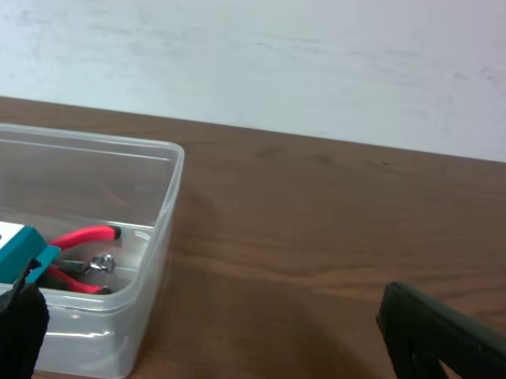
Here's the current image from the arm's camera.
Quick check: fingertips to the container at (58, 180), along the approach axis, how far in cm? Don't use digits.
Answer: Twenty-five centimetres.
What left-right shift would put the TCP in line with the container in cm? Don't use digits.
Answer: Fifteen centimetres left.
